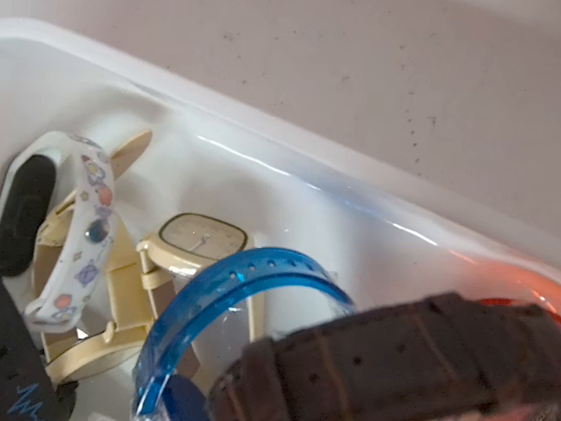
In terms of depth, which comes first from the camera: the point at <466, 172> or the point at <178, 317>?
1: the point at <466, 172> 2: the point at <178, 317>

2

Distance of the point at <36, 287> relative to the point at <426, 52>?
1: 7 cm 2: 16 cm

2

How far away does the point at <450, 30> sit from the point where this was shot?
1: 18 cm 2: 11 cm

1

